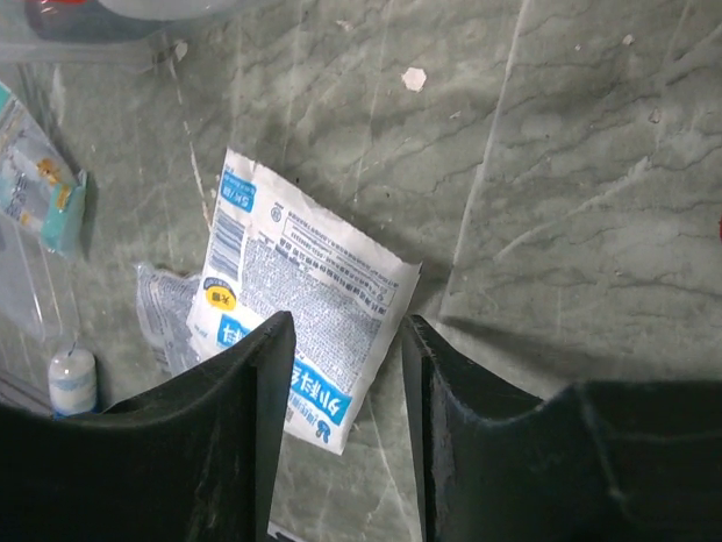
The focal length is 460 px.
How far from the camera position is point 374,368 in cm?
16.1

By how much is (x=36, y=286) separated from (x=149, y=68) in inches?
11.03

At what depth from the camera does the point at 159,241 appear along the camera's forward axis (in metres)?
0.247

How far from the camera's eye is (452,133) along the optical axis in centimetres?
13.2

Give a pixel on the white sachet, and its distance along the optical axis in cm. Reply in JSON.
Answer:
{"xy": [297, 299], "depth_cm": 16.8}

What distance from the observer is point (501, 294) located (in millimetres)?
139

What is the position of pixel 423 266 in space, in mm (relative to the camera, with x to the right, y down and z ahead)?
(21, -1, 152)

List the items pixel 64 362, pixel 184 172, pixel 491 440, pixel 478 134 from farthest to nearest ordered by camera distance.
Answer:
1. pixel 64 362
2. pixel 184 172
3. pixel 478 134
4. pixel 491 440

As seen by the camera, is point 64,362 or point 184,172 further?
point 64,362

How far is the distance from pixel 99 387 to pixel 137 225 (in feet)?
0.639

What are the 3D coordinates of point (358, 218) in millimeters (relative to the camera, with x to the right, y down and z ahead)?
(-1, -19, 162)

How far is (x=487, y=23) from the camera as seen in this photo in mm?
117

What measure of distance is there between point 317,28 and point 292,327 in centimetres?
10.1

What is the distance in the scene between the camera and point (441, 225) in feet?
0.471

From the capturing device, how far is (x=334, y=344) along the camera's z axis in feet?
0.539

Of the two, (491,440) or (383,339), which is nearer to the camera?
(491,440)

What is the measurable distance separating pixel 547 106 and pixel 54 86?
27.7cm

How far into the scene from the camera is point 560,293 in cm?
12.8
